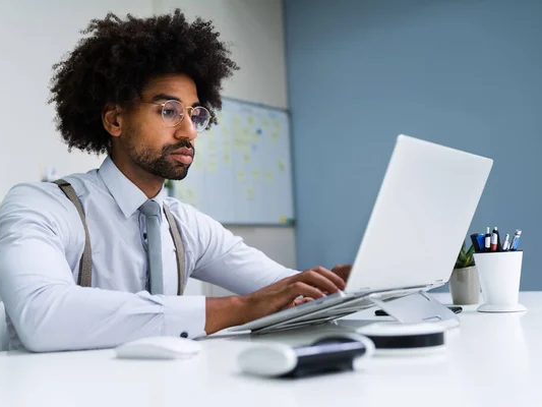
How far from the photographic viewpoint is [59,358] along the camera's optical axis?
3.19 ft

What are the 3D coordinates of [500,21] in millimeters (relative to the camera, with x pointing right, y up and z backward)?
(1423, 1124, -4037)

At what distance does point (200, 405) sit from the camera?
0.56m

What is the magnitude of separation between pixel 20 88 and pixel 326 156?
228 centimetres

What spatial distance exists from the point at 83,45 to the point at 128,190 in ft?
1.58

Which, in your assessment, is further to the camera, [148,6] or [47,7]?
[148,6]

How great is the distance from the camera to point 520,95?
395 centimetres

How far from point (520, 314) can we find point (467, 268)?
0.29 m

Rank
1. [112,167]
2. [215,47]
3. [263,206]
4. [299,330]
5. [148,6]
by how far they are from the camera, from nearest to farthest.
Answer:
[299,330] → [112,167] → [215,47] → [148,6] → [263,206]

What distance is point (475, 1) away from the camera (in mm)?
4134

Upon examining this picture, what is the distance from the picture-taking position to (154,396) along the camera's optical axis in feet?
2.01

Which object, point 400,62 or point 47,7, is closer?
point 47,7

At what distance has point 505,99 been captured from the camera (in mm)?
4002

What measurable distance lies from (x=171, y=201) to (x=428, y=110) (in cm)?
287

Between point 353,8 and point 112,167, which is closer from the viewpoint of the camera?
point 112,167

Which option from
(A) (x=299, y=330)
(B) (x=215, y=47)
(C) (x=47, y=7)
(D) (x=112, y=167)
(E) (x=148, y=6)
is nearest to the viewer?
(A) (x=299, y=330)

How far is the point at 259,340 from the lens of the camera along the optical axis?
1.04 meters

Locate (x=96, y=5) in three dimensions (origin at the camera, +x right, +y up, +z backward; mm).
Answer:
(-947, 1071, -3517)

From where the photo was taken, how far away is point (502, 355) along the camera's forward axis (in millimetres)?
776

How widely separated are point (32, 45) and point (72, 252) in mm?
2074

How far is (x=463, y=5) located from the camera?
418 cm

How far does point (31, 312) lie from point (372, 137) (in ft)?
12.0

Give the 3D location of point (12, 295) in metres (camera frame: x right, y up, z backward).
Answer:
(-0.44, -0.16, -1.12)
